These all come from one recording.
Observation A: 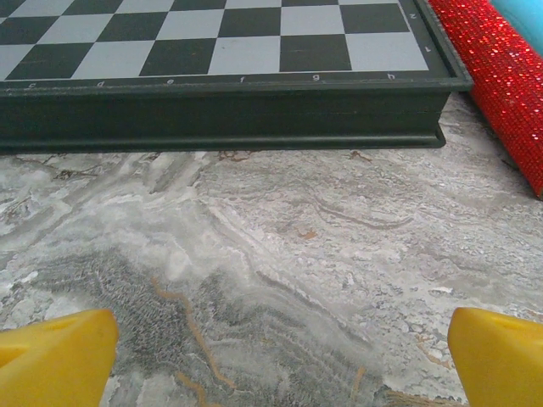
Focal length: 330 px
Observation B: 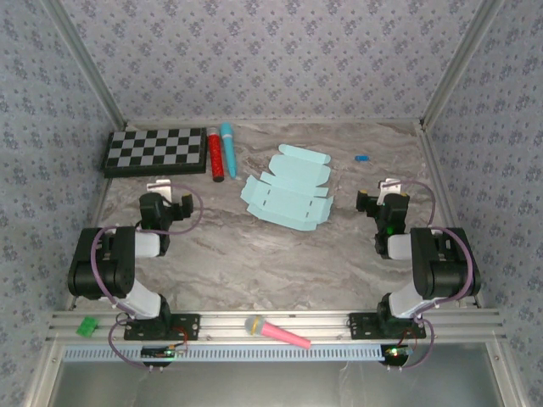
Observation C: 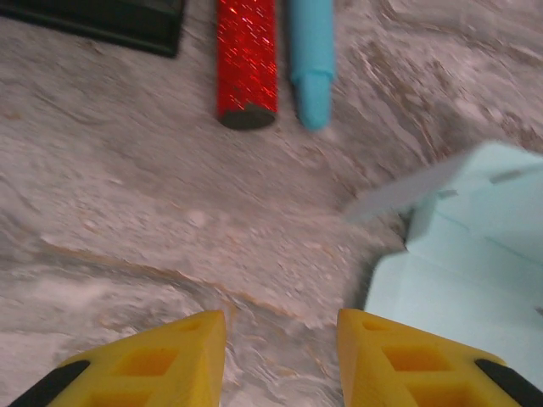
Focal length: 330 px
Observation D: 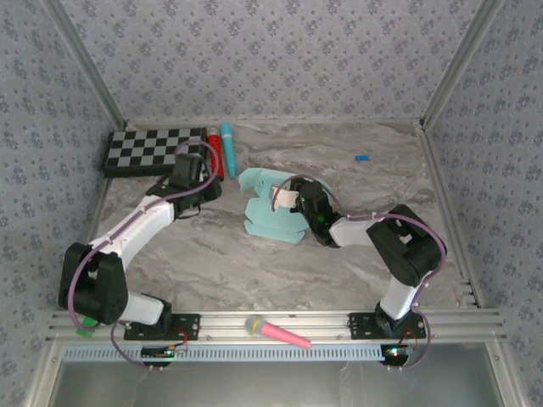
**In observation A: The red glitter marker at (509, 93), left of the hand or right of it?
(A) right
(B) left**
A

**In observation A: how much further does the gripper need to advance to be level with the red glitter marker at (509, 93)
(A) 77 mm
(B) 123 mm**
B

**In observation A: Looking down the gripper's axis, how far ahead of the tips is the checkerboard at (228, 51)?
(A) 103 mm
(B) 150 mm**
B

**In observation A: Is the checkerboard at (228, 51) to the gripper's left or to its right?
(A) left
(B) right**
A

